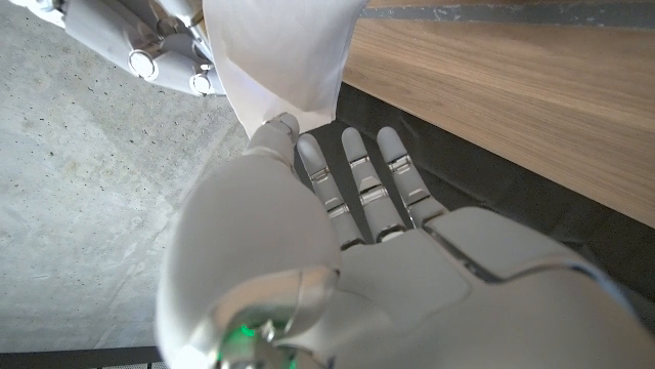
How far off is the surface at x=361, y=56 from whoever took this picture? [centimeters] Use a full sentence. The surface at x=361, y=56 lies at roughly 51.1 centimeters from the camera.
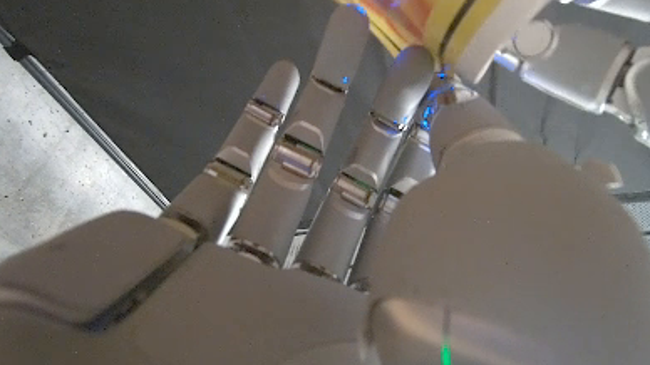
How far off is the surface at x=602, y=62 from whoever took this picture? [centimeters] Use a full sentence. The surface at x=602, y=62 lies at roughly 11.4 centimeters from the camera.
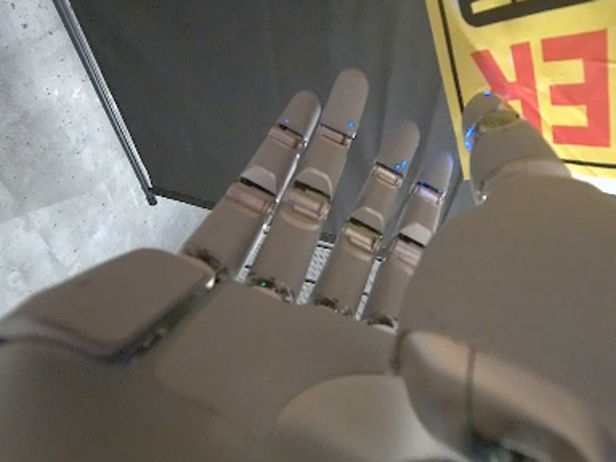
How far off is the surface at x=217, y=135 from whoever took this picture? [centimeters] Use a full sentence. The surface at x=217, y=135 lies at roughly 80.3 centimeters from the camera.
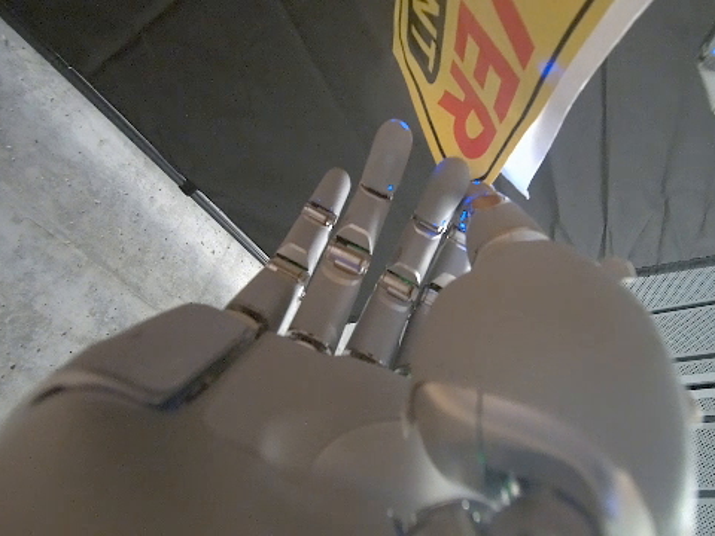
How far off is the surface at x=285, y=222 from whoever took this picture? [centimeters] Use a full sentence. The surface at x=285, y=222 lies at roughly 78.2 centimeters from the camera.
